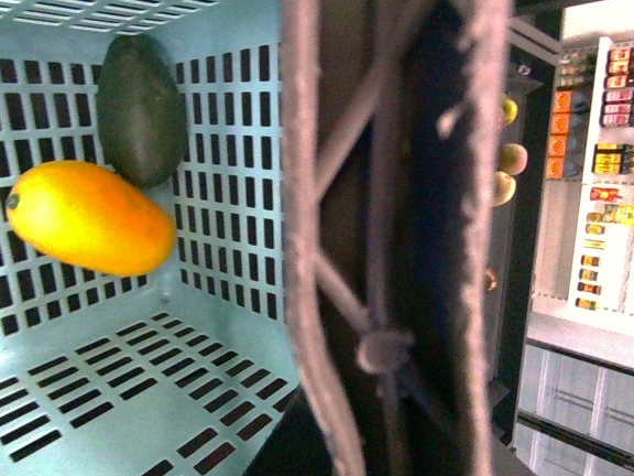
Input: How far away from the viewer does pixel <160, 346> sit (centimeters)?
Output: 30.6
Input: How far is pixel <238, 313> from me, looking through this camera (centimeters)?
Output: 30.6
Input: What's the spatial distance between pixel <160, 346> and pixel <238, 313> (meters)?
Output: 0.061
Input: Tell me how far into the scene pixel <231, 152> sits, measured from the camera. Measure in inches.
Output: 10.8
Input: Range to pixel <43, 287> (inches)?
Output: 11.0
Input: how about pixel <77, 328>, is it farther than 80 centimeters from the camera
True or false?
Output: False.
